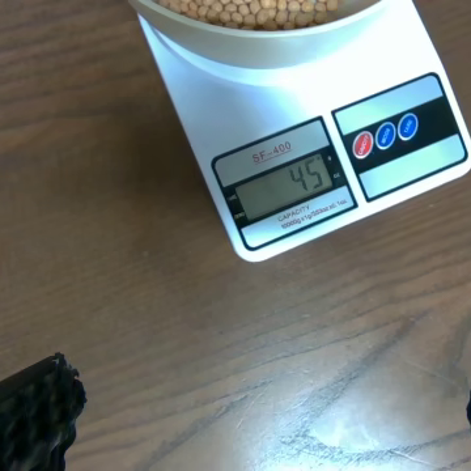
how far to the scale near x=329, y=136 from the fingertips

Something like 7 in.

